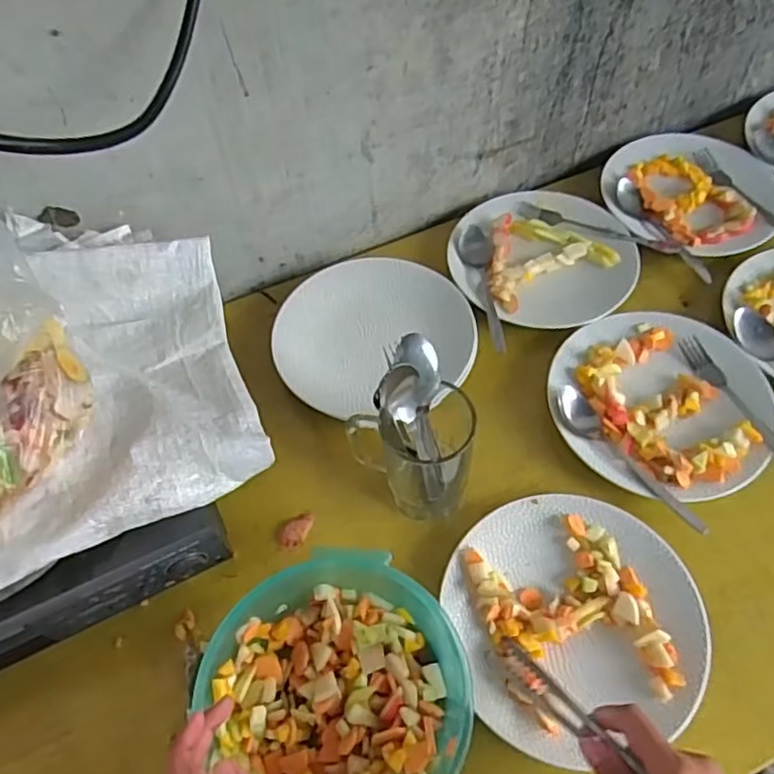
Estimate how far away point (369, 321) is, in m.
0.666
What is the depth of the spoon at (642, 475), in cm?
57.4
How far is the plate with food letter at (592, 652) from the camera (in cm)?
52.4
